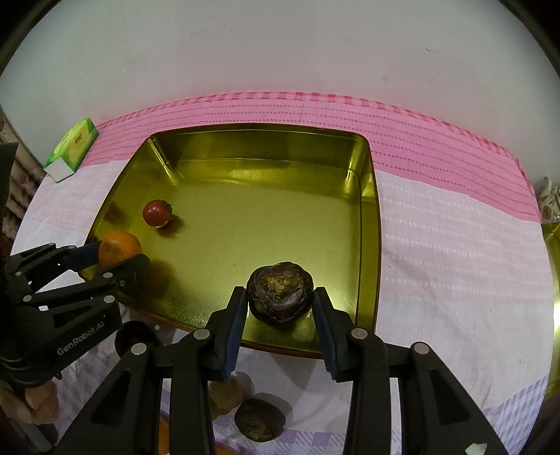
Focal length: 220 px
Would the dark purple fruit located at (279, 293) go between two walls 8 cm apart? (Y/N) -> Y.
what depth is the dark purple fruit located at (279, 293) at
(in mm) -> 107 mm.
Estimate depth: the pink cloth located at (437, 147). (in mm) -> 221 mm.
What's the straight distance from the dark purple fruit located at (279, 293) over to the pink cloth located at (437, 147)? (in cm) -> 29.3 cm.
